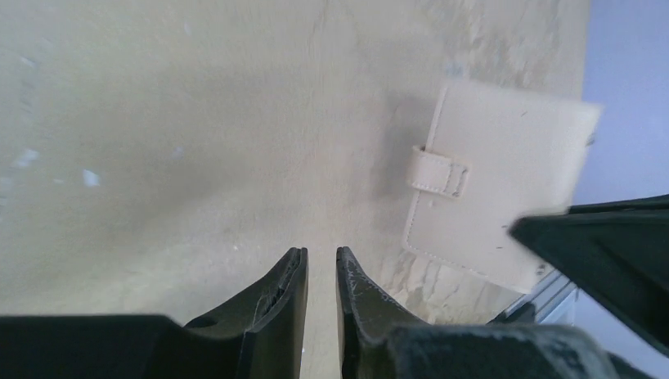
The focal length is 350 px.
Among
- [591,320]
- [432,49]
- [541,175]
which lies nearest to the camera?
[541,175]

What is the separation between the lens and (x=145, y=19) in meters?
0.157

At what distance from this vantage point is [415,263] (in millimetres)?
305

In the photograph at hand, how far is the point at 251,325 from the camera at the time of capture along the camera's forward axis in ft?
0.225

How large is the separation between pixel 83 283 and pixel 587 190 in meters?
0.654

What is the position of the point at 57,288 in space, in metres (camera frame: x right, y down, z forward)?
(-0.117, 0.042, 0.147)

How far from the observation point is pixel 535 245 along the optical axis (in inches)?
7.00

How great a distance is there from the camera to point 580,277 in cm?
16.8

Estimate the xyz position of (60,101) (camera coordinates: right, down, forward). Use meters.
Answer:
(-0.110, -0.035, 0.141)

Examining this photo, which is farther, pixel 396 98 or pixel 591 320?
pixel 591 320

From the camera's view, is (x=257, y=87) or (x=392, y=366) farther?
(x=257, y=87)

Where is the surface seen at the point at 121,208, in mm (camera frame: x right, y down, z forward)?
(-96, 9, 159)

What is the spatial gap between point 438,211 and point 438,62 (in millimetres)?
150

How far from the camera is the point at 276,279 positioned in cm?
10.2

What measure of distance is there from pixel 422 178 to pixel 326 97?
0.259 ft

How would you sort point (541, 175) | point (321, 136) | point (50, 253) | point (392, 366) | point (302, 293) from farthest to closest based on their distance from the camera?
point (321, 136) > point (541, 175) > point (50, 253) > point (302, 293) > point (392, 366)

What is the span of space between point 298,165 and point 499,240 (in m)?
0.123

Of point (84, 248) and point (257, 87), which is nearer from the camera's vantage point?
point (84, 248)

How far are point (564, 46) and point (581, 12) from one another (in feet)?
0.232

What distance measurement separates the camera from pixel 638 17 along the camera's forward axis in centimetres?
47.6

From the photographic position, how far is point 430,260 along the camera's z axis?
32.0 centimetres

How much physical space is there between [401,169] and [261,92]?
0.427 ft

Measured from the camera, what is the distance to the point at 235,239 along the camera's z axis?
197 millimetres
